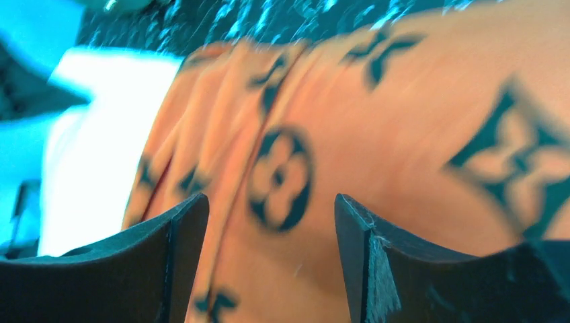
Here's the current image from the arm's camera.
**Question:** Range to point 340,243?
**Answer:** 13 cm.

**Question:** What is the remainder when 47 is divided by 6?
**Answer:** The remainder is 5.

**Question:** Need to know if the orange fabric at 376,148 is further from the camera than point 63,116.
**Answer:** No.

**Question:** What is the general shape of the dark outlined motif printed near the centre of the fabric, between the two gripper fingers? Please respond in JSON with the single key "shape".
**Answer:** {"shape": "oval"}

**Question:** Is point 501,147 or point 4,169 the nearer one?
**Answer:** Point 501,147.

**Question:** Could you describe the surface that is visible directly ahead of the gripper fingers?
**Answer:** The surface ahead of the gripper fingers is a draped cloth with folds and a dark printed pattern.

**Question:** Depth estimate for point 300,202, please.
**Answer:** 18 cm.

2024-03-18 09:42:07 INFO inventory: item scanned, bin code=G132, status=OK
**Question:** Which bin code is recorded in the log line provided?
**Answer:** G132

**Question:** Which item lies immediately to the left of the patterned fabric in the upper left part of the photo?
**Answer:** A plain white item lies immediately to the left of the patterned fabric.

